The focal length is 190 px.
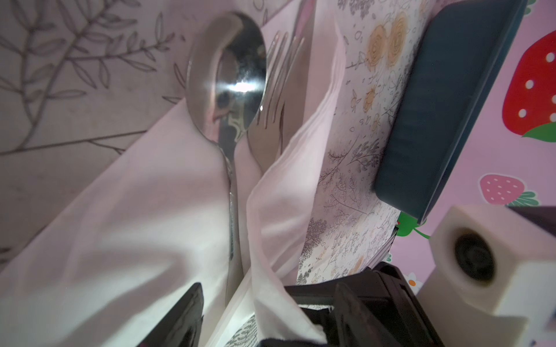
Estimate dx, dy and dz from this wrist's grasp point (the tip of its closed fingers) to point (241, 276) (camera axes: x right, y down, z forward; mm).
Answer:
(-19, 12, 46)

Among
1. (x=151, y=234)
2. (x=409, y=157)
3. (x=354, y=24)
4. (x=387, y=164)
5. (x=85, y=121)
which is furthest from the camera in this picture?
(x=387, y=164)

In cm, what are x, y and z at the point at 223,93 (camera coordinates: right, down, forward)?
(-2.0, -3.6, 8.4)

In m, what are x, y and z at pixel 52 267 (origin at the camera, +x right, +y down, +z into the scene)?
(-0.073, 0.027, 0.065)

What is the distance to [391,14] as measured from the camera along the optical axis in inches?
6.15

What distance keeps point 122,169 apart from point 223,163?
41mm

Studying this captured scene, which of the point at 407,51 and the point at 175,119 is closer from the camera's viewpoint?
the point at 175,119

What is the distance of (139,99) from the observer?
0.217 ft

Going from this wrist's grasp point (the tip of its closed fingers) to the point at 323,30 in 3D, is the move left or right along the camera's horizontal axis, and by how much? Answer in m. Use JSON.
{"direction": "right", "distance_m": 0.032}

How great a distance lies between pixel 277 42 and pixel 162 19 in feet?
0.169

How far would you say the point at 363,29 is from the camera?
138 mm

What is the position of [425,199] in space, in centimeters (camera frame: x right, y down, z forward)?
(17.7, 1.8, 22.0)

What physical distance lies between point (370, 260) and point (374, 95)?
1.341 feet

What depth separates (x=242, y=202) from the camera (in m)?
0.115

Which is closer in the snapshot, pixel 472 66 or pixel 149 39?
pixel 149 39

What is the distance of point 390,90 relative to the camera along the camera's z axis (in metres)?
0.206

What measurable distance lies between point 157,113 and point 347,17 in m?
0.127

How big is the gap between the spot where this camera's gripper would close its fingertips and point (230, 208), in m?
0.046

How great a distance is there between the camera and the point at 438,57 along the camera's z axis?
0.200 meters

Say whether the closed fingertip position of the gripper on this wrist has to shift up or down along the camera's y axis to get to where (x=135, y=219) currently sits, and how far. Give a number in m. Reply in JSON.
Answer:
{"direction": "up", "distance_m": 0.037}

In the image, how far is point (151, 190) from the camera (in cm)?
7.8

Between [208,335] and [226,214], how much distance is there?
0.289ft

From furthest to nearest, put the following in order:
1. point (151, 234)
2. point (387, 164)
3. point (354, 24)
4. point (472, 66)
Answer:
point (387, 164)
point (472, 66)
point (354, 24)
point (151, 234)

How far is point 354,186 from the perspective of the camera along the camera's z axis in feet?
0.763

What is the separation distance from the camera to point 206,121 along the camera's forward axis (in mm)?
84

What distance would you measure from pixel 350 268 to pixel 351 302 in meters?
0.322
